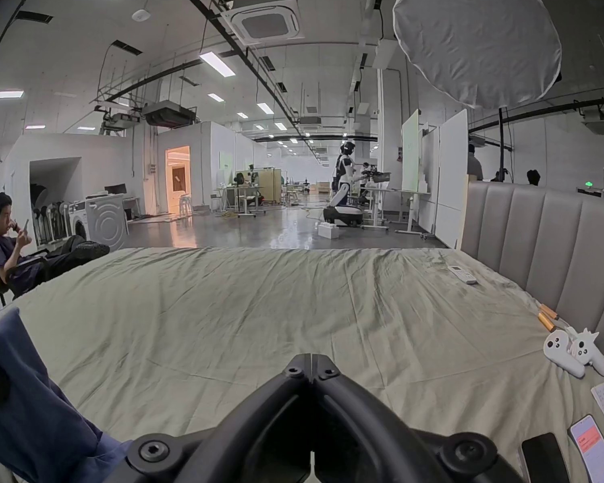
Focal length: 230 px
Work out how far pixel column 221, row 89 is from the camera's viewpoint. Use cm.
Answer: The depth of pixel column 221, row 89 is 624.6 centimetres.
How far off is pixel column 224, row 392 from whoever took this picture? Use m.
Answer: Seen from the camera, pixel column 224, row 392 lies at a depth of 0.287 metres.
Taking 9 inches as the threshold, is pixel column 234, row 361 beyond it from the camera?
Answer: Yes.
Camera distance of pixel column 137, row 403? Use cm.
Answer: The camera sees pixel column 137, row 403 at a depth of 23.4 centimetres.
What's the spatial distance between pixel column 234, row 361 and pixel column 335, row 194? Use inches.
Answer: In the real scene, pixel column 234, row 361 and pixel column 335, row 194 are separated by 157.4 inches, point to point.
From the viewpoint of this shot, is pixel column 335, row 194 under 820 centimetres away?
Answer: Yes.
